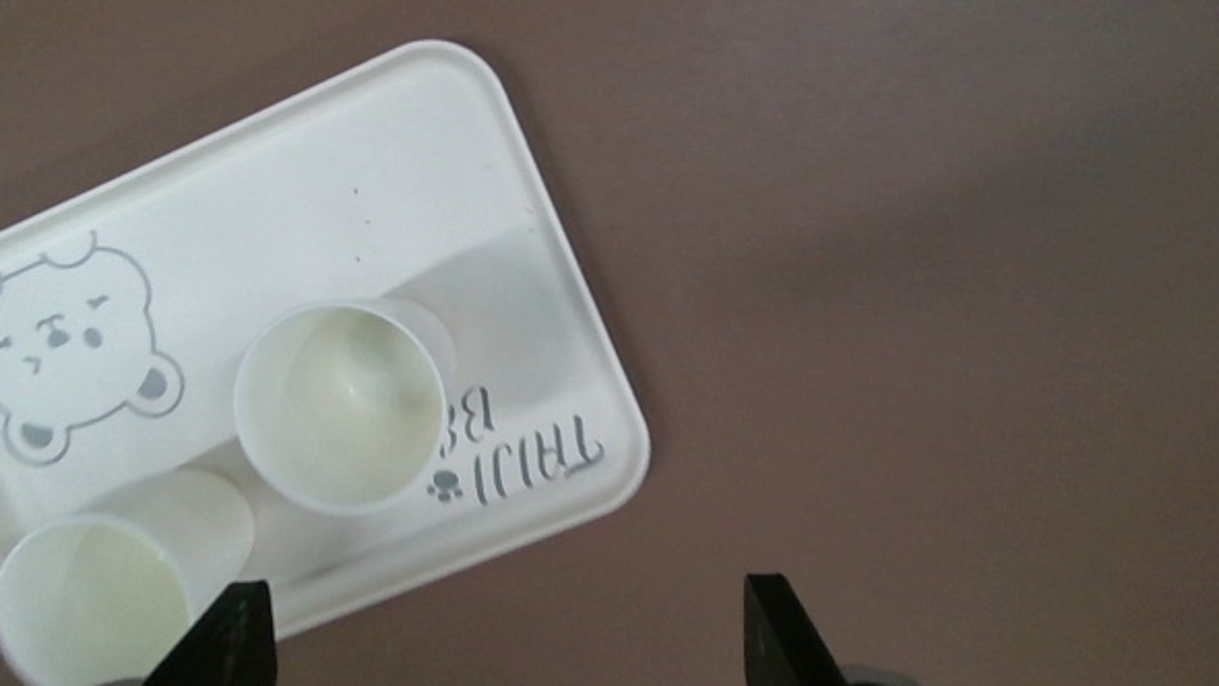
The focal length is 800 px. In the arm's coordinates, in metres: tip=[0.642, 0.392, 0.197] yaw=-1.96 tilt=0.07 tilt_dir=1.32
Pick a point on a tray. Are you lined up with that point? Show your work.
Tray: at (310, 195)
Spot straight below the gripper: (564, 377)
Offset right in the picture ≈ -0.112 m
Offset up in the picture ≈ 0.083 m
Picture right, in the arm's axes = (cos(yaw), sin(yaw)) = (cos(-1.96), sin(-1.96)) = (-0.379, -0.925)
Picture up, in the arm's axes = (-sin(yaw), cos(yaw)) = (0.925, -0.379)
Move = offset right × picture right + offset up × picture up = -0.112 × (-0.379, -0.925) + 0.083 × (0.925, -0.379) = (0.119, 0.072) m
New position = tip + move = (0.642, 0.392) + (0.119, 0.072) = (0.761, 0.464) m
Length of the move = √(0.119² + 0.072²) = 0.139 m
Lined up (within 0.02 m)? 0.139 ≥ 0.02, so no
